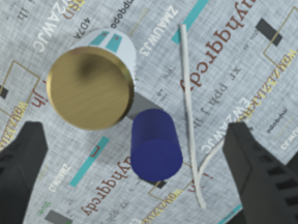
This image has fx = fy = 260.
Q1. Let me know whether the cylinder at pixel (x=154, y=147) is farther from the camera than 16 inches.
A1. nope

Q2. Say the depth of the can at pixel (x=94, y=80).
A2. 6.9 inches

Q3. Give me the range from the camera to the surface at (x=75, y=57).
A3. 6.6 inches

Q4. How far does the surface at (x=184, y=160) lie from the point of view of this shot?
A4. 14.0 inches

